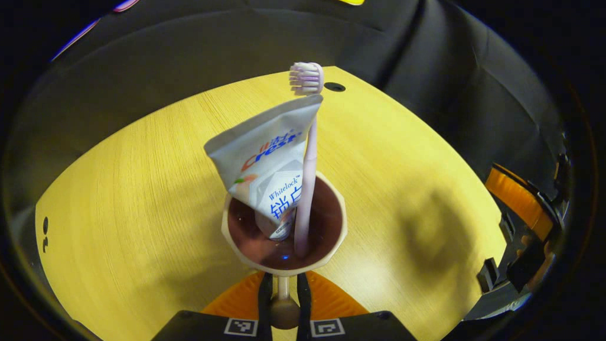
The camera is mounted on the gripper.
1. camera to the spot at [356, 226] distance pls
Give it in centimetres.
22.9
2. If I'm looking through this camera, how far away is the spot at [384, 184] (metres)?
0.274
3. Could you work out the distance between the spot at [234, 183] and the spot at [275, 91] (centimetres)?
37.2
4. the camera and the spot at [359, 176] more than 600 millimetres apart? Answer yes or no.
no
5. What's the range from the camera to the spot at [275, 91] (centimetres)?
38.6
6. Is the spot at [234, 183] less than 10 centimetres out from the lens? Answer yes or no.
yes
